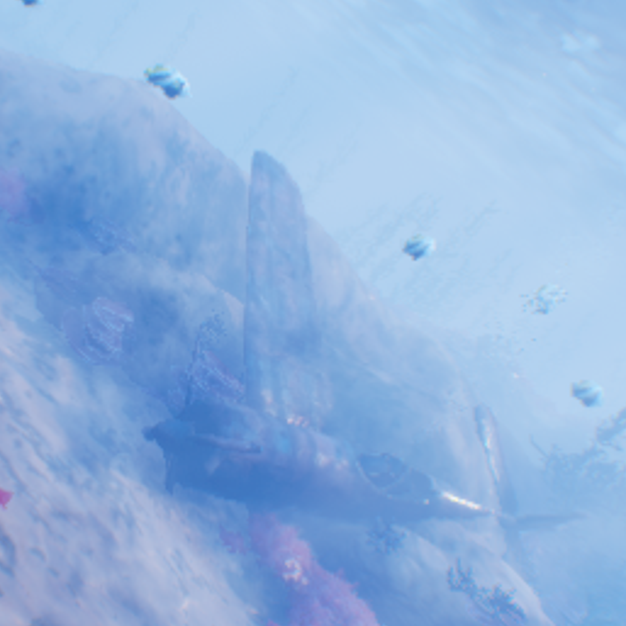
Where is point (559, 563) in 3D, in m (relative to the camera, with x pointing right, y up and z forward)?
(5.95, -6.32, 20.61)

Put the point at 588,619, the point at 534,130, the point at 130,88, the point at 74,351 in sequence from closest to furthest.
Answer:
1. the point at 74,351
2. the point at 130,88
3. the point at 588,619
4. the point at 534,130

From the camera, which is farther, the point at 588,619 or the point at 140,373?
the point at 588,619

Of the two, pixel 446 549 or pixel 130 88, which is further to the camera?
pixel 130 88

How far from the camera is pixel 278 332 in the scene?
14979 millimetres

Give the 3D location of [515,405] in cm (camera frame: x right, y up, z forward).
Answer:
(815, -394, 3442)

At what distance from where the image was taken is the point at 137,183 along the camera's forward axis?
54.0ft

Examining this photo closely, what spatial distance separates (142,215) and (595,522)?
14.6m

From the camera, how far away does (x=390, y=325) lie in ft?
70.2

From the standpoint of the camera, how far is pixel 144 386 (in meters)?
13.3

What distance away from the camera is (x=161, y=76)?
38.2 feet

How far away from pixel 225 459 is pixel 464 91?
37509mm

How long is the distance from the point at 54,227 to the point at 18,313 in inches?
120

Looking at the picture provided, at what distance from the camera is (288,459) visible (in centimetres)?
1221

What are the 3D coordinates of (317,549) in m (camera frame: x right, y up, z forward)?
(0.00, -4.09, 13.53)

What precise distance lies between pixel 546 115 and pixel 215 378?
29.4 m

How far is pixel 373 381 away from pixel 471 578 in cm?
507

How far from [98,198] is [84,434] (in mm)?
6553

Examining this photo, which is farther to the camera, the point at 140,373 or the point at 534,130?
the point at 534,130

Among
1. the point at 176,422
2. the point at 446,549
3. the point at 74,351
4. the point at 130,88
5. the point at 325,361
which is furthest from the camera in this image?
the point at 130,88

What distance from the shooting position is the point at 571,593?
64.3 feet

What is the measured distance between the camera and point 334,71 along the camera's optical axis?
72053mm

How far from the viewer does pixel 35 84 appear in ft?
53.2
